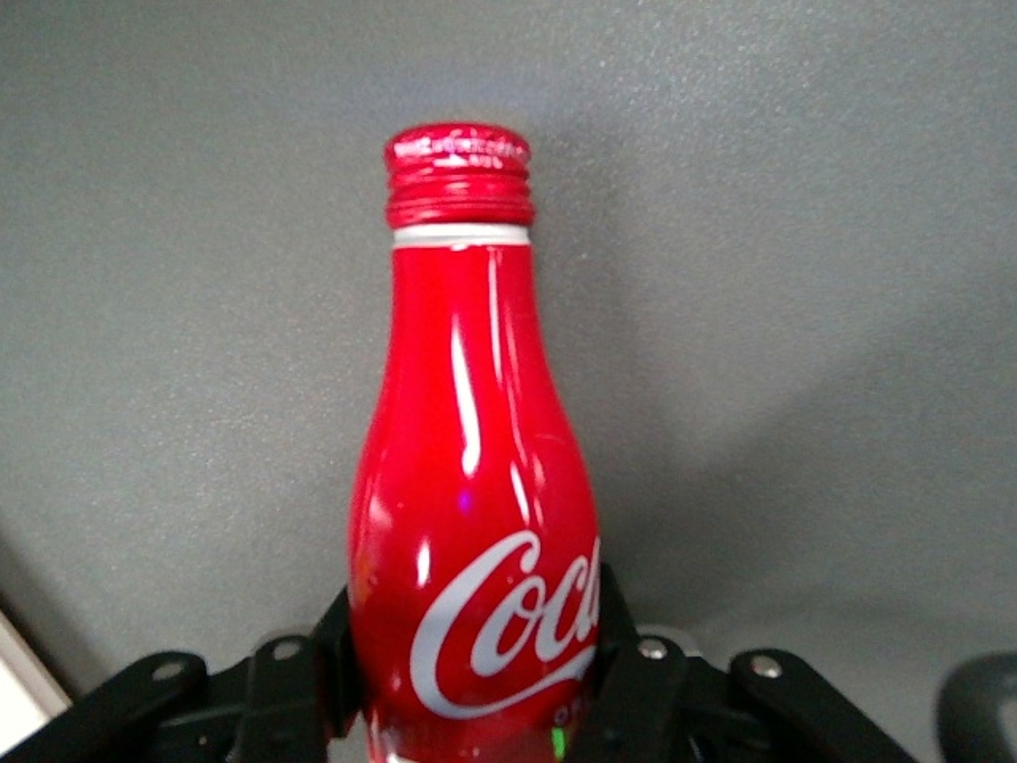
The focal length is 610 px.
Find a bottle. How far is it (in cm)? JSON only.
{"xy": [474, 541], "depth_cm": 10.2}
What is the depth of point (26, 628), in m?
0.181
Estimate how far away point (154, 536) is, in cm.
17.0
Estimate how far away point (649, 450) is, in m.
0.146
